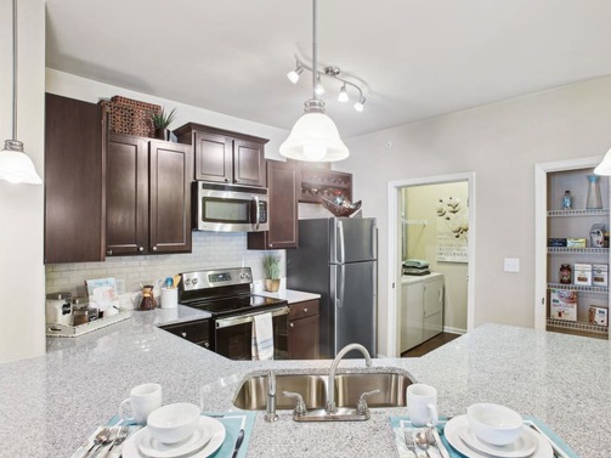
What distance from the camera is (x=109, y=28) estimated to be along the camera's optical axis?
2.13 meters

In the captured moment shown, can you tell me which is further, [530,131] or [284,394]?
[530,131]

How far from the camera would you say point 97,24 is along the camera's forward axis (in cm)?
210

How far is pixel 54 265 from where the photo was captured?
8.50 feet

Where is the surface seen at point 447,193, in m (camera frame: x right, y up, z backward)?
(2.07, 0.51, -5.18)

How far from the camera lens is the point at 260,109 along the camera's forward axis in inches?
136

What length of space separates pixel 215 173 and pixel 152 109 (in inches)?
26.2

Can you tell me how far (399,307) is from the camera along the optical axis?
4.00 m

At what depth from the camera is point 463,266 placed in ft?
16.3

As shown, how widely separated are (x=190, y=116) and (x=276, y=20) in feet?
5.36

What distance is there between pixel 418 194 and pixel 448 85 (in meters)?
2.75

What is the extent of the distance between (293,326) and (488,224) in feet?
6.53

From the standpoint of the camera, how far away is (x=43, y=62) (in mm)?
1854

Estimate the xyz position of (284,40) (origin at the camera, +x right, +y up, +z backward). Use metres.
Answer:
(-0.12, 1.13, -2.21)

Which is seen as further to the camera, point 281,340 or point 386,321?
point 386,321

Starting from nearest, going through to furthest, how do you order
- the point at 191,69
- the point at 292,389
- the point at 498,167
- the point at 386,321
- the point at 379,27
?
the point at 292,389 < the point at 379,27 < the point at 191,69 < the point at 498,167 < the point at 386,321

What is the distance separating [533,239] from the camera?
9.53ft

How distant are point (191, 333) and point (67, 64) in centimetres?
204

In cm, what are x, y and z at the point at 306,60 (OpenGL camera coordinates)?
(1, 112, -243)

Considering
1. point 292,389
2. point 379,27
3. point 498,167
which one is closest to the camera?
point 292,389

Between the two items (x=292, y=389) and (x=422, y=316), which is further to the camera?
(x=422, y=316)

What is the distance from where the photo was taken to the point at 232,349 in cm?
282

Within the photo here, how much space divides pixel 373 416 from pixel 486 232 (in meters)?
2.59
